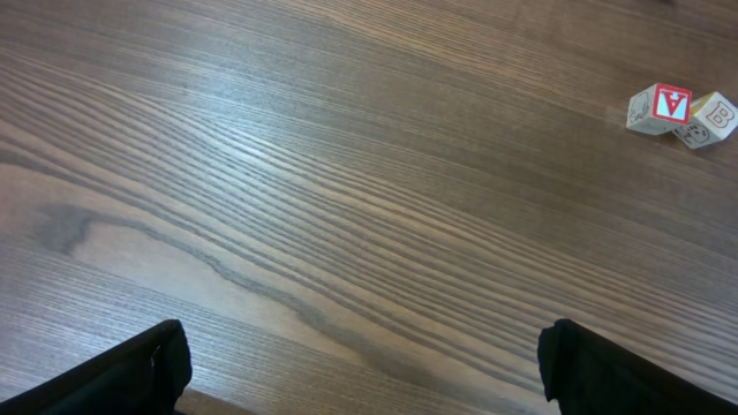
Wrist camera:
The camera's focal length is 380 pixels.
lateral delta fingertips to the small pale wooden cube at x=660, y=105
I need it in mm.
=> Best guess: 235mm right.
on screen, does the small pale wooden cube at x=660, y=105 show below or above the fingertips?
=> The small pale wooden cube at x=660, y=105 appears above the fingertips in the picture.
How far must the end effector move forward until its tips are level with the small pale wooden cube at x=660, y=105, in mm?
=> Around 237mm forward.
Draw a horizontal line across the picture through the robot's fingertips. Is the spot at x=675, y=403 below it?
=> Yes.
